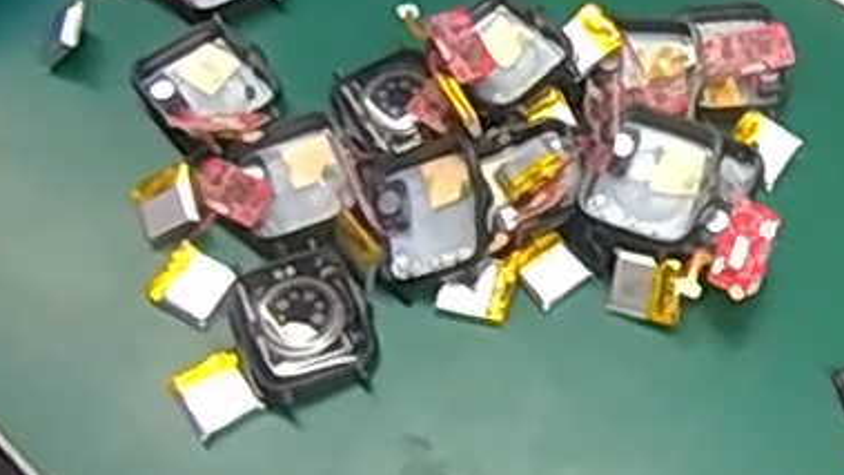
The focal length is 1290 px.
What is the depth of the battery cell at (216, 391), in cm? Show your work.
Endpoints: (198, 361), (236, 426)
Actual size ≈ 2.2 cm
Size in the image = √((236 - 198)² + (426 - 361)²) = 75 px
Depth = focal length · actual size / size in the image = 1290 · 2.2 / 75 = 37.8 cm
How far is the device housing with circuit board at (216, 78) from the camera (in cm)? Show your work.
Endpoints: (152, 121), (263, 54)
Actual size ≈ 4.3 cm
Size in the image = √((263 - 152)² + (121 - 54)²) = 130 px
Depth = focal length · actual size / size in the image = 1290 · 4.3 / 130 = 42.7 cm
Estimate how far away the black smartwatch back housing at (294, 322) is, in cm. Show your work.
Endpoints: (279, 259), (327, 394)
Actual size ≈ 4.2 cm
Size in the image = √((327 - 279)² + (394 - 259)²) = 143 px
Depth = focal length · actual size / size in the image = 1290 · 4.2 / 143 = 37.9 cm
